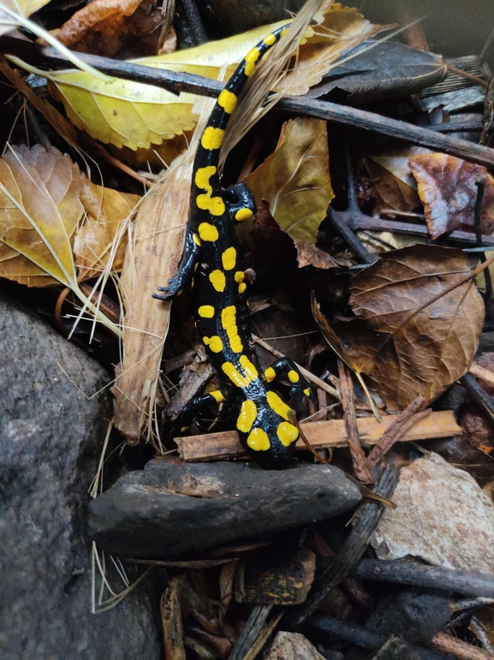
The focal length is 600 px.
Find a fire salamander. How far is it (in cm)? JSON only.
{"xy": [229, 296], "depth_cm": 26.9}
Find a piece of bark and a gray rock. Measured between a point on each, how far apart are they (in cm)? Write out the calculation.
Piece of bark: pixel (140, 300), depth ≈ 24.0 cm
Gray rock: pixel (212, 504), depth ≈ 19.8 cm
Gap in the image plane ≈ 7.6 cm
Depth gap = 24.0 - 19.8 = 4.2 cm
Distance = √(gap in the image plane² + depth gap²) = √(7.6² + 4.2²) = 8.7 cm
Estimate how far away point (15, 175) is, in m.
0.226
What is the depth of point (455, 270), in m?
0.230
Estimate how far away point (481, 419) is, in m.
0.238
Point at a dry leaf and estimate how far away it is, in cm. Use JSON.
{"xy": [146, 102], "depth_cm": 23.0}
